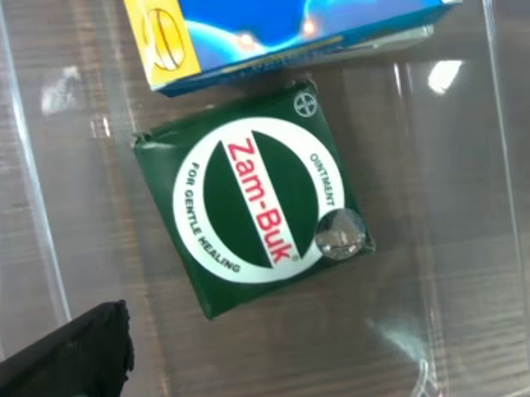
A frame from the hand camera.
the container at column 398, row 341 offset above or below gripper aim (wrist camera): 9 centimetres down
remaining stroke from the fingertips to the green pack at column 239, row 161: 7 centimetres
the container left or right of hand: right
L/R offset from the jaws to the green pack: 3 centimetres left
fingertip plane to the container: 8 centimetres
